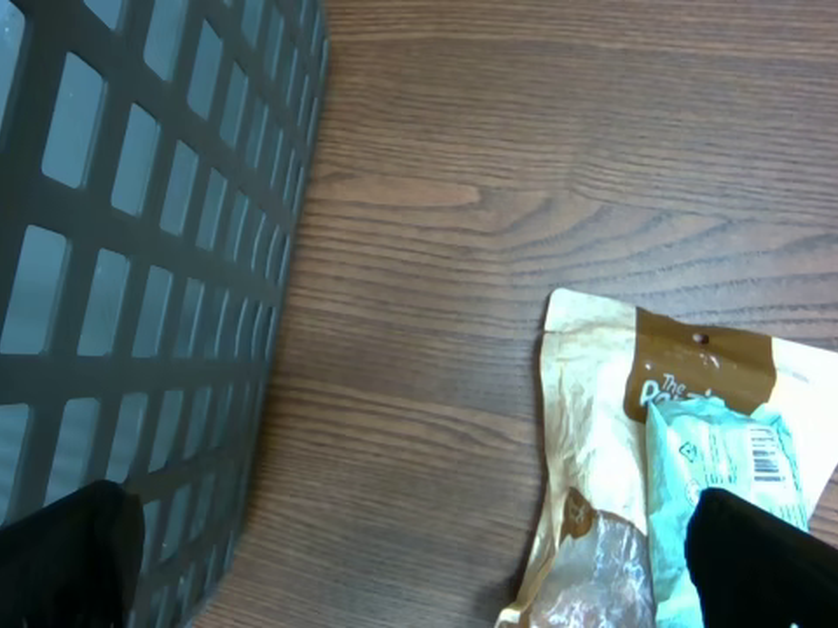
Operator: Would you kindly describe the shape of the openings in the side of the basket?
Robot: The openings are roughly rectangular with rounded corners.
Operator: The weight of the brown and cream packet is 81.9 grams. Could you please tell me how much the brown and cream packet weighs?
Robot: 81.9 grams
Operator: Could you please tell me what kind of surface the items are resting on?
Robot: They are resting on a brown surface with a wood-grain pattern.
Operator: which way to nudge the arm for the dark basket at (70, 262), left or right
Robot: left
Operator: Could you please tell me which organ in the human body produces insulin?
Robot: The pancreas
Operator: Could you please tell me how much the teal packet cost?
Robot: I can't tell its price from the photo.
